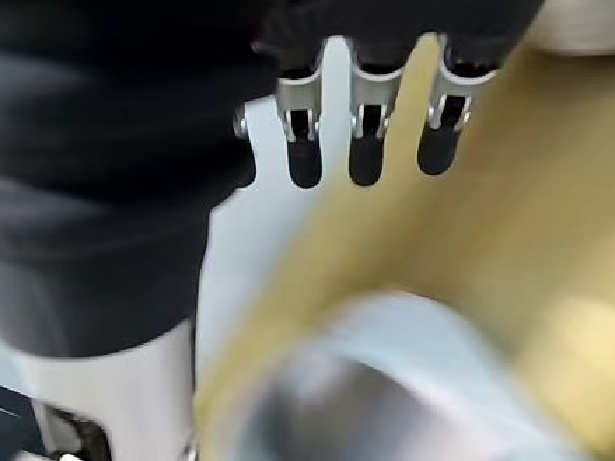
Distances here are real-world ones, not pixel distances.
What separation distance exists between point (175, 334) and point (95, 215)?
0.024 meters

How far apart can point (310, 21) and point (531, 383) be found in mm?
144

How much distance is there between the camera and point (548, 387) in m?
0.149

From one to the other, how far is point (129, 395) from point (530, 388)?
0.138m

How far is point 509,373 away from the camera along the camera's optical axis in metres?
0.160

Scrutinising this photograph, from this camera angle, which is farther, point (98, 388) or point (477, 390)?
point (477, 390)

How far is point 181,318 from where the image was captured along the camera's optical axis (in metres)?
0.065

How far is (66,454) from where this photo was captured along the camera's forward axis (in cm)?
7.2

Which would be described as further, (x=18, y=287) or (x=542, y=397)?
(x=542, y=397)

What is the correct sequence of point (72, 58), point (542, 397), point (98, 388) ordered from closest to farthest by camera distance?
point (72, 58)
point (98, 388)
point (542, 397)

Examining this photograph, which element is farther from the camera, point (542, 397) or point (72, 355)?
point (542, 397)

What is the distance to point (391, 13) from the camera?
0.228ft

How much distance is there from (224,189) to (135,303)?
20 mm

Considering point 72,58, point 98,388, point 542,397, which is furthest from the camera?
point 542,397

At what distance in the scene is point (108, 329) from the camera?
58 millimetres

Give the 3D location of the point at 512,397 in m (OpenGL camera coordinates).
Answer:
(0.067, -0.055, -0.146)

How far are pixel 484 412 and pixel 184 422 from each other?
0.106m

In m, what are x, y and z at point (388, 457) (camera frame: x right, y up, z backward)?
(0.028, -0.079, -0.148)

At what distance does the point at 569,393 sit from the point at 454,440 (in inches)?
1.58

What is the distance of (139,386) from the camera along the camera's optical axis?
6.5 cm

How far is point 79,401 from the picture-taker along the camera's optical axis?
64 millimetres

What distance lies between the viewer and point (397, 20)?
0.072 meters

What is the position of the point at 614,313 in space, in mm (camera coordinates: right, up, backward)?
(106, -29, -157)
